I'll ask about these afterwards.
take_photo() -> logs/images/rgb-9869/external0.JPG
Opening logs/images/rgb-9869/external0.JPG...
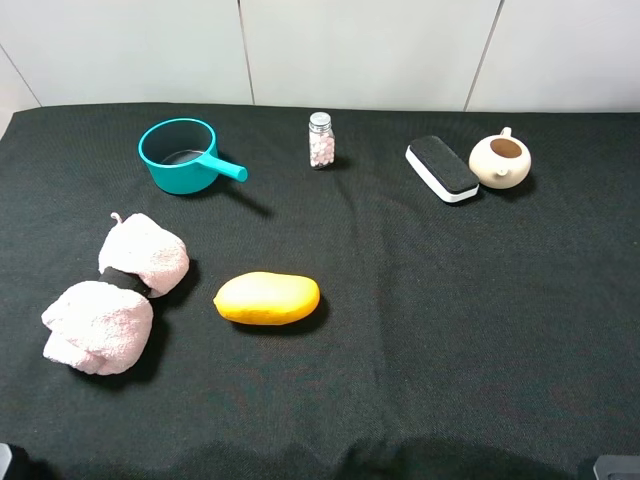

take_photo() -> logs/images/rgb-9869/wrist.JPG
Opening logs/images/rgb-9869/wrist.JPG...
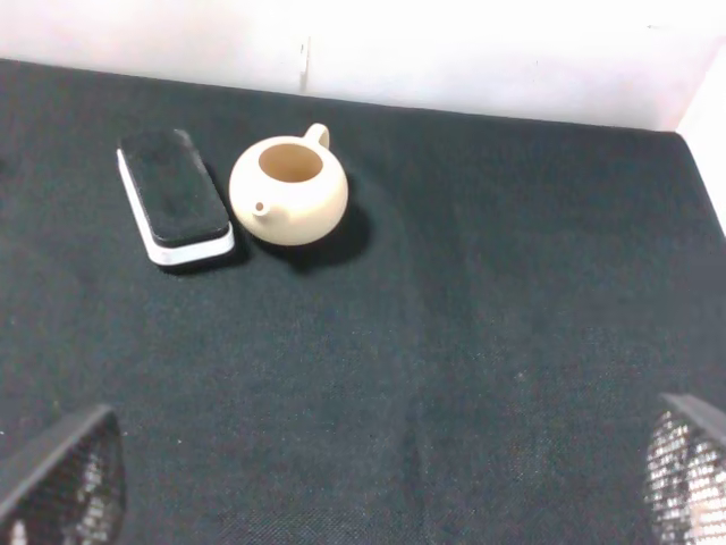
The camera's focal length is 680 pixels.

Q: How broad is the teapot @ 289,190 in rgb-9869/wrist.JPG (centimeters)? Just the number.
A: 8.5
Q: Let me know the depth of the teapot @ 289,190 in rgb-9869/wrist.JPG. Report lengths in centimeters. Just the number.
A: 46.6
